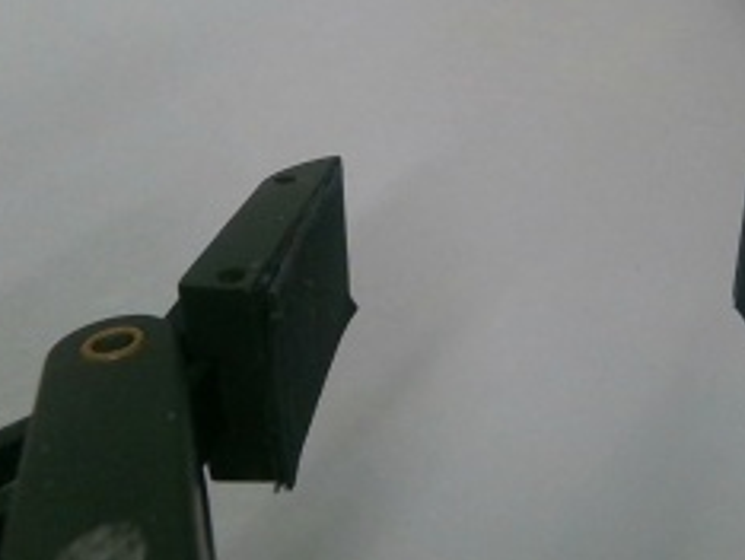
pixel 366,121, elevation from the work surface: 0.0 cm
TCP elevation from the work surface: 6.9 cm
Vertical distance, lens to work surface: 15.6 cm
